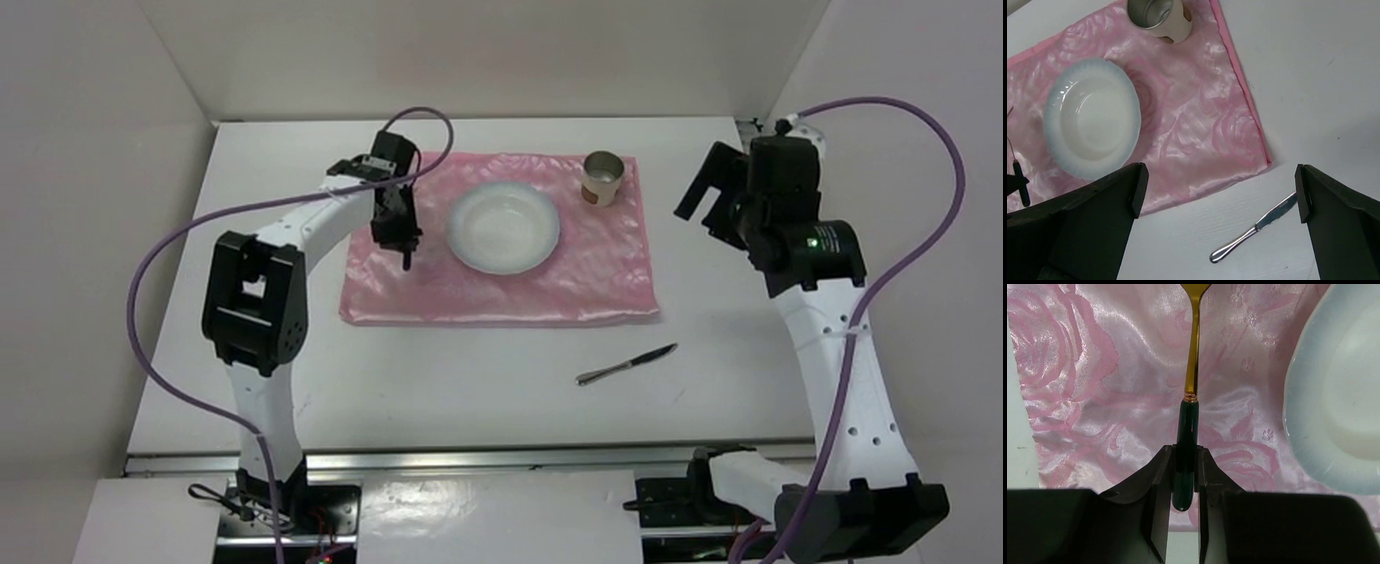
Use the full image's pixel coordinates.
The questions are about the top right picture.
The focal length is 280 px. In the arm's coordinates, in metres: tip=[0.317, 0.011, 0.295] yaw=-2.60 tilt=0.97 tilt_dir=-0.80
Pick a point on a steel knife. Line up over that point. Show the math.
Steel knife: pixel (1253, 232)
Where the gripper would land: (1286, 158)
Gap right in the picture ~ -0.051 m
Gap up in the picture ~ -0.113 m
Picture right, in the arm's axes = (cos(yaw), sin(yaw)) = (cos(-2.60), sin(-2.60)) = (-0.857, -0.516)
Picture up, in the arm's axes = (-sin(yaw), cos(yaw)) = (0.516, -0.857)
Move = gap right * picture right + gap up * picture up = -0.051 * (-0.857, -0.516) + (-0.113) * (0.516, -0.857) = (-0.015, 0.123) m
New position = tip + move = (0.317, 0.011) + (-0.015, 0.123) = (0.302, 0.134) m
Distance to move = sqrt((-0.015)**2 + 0.123**2) = 0.124 m
Lined up to begin with (within 0.02 m)? 0.124 >= 0.02, so no
